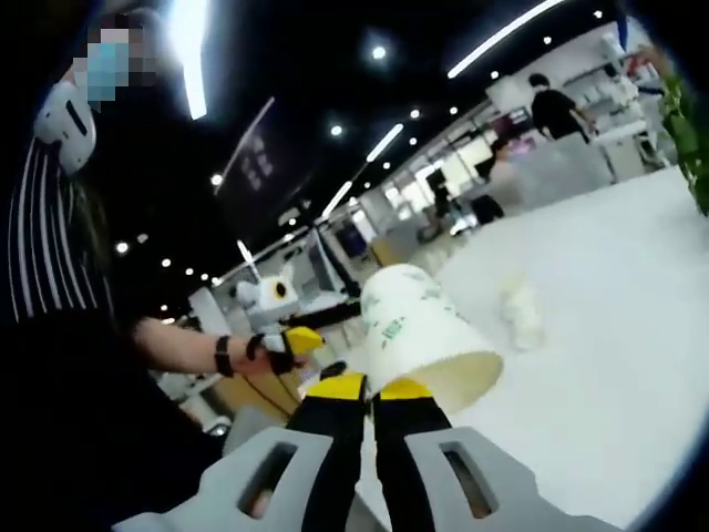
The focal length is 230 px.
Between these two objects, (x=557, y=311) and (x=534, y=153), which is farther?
(x=534, y=153)

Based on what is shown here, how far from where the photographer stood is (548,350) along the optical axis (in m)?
0.271

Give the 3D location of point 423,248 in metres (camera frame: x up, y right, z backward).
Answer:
(0.517, 1.382, -5.595)

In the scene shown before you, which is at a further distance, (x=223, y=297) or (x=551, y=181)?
(x=223, y=297)

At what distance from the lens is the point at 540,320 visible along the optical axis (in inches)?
11.61

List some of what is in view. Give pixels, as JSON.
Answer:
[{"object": "table", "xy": [620, 333]}]

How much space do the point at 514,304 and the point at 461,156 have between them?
5.617 meters

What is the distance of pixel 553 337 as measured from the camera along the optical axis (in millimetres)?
285

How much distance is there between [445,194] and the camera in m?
4.924

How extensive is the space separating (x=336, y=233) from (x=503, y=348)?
5.951 m

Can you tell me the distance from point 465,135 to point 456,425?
19.367 ft

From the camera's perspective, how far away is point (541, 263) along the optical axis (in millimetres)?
502

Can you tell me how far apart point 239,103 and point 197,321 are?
17.337ft

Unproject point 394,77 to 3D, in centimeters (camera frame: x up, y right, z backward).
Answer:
(288.3, 41.9, -261.9)

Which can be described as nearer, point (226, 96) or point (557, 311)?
point (557, 311)

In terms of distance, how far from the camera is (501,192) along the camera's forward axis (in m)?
1.934

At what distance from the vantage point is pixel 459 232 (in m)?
5.140

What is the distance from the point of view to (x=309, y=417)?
7.1 cm
